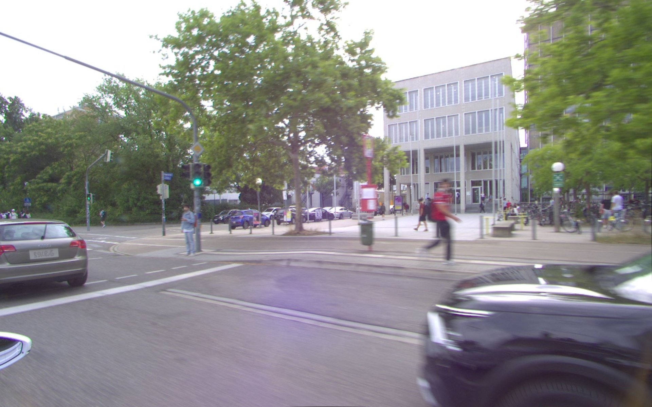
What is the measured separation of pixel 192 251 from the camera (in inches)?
466

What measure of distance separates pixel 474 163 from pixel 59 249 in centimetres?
5682

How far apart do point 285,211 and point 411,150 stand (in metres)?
21.7

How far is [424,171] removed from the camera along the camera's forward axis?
4803cm

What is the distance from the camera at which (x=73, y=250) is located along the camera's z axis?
639 centimetres

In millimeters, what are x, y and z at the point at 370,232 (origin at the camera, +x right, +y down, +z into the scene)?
(1253, 631, 9409)

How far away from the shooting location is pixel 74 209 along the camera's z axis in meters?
34.6

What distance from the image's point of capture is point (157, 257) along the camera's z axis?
1169cm

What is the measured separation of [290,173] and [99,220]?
25829 mm

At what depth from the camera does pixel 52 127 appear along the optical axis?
138 ft

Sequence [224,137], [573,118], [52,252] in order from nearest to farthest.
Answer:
[52,252] < [573,118] < [224,137]

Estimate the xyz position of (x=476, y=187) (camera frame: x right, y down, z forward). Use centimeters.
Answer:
(2230, -323, 4959)

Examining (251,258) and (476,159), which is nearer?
(251,258)

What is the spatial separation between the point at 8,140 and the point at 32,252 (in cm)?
5449

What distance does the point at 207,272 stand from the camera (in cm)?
847

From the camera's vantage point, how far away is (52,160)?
43133 mm

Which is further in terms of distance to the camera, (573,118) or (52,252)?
(573,118)

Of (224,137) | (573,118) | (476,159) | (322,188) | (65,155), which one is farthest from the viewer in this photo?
(322,188)

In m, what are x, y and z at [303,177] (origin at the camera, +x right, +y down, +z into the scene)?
(-1.38, -1.82, 19.61)

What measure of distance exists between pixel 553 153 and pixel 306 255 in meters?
19.1

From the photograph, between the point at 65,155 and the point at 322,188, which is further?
the point at 322,188

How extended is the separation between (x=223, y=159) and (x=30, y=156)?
1301 inches

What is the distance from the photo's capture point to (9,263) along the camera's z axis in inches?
222
